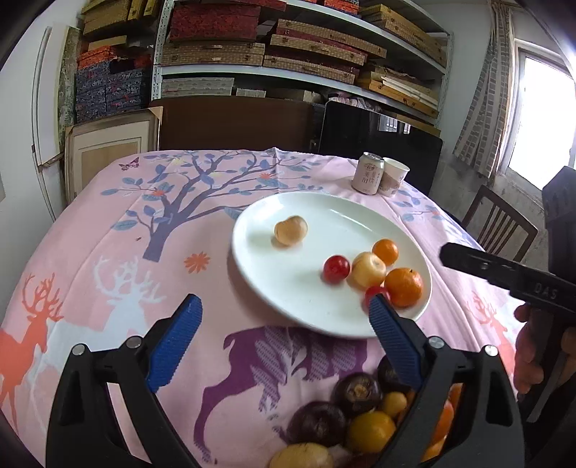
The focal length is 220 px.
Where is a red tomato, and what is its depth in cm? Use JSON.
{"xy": [337, 267], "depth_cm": 23.2}
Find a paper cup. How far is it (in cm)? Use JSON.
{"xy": [395, 171], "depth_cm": 46.1}
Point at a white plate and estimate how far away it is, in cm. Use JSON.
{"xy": [287, 278], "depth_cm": 23.9}
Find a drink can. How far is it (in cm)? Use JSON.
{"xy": [369, 172], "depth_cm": 46.2}
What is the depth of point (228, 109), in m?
0.98
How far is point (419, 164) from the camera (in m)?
1.28
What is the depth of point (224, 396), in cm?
13.6
